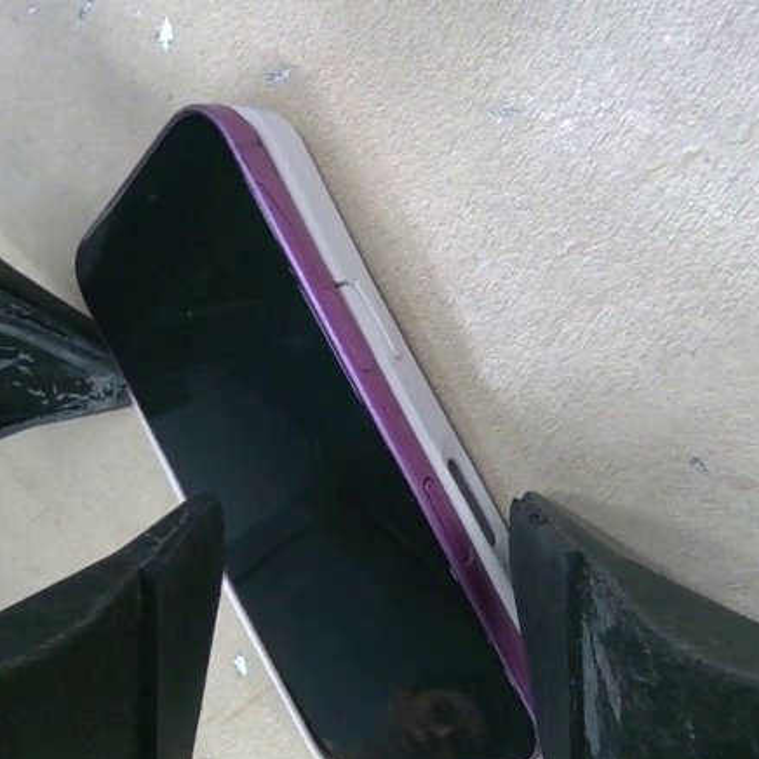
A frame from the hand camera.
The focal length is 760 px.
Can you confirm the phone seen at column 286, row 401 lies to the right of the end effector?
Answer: no
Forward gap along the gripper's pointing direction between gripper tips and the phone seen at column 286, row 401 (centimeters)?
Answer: roughly 2.2 centimeters
